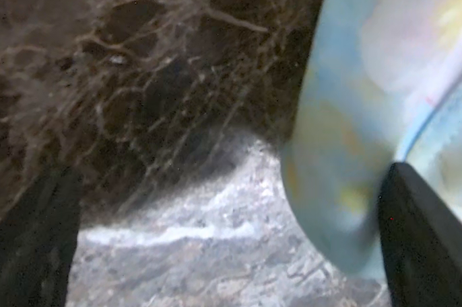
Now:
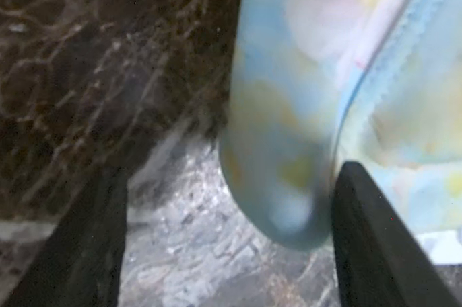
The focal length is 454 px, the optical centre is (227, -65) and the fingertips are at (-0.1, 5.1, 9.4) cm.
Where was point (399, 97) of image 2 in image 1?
out of view
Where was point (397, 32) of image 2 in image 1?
out of view
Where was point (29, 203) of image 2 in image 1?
[125, 213]
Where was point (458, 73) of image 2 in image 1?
out of view
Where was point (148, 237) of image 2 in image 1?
[227, 252]
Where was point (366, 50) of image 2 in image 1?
[438, 89]
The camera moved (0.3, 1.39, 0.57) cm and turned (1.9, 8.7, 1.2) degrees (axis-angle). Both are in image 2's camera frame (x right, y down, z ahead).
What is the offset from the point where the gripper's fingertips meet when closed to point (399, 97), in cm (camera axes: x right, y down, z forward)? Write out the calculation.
In image 1: out of view, so can't triangulate
Depth ≈ 9.5 cm
Right of the camera ≈ 3.6 cm
Down from the camera ≈ 3.2 cm
From the fingertips = (right, down, depth) - fingertips = (3.6, 3.2, 9.5) - (-0.1, 5.1, 9.4) = (3.7, -1.9, 0.1) cm
Between the fingers? maybe
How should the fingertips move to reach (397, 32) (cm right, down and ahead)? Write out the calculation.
In image 1: out of view, so can't triangulate
Depth ≈ 9.3 cm
Right of the camera = (x - centre x) * depth / focal length = (397 - 227) * 9.3 / 454 = 3.5 cm
Down from the camera = (y - centre y) * depth / focal length = (32 - (-65)) * 9.3 / 454 = 2.0 cm
From the fingertips = (right, down, depth) - fingertips = (3.5, 2.0, 9.3) - (-0.1, 5.1, 9.4) = (3.6, -3.1, -0.1) cm
Between the fingers? no
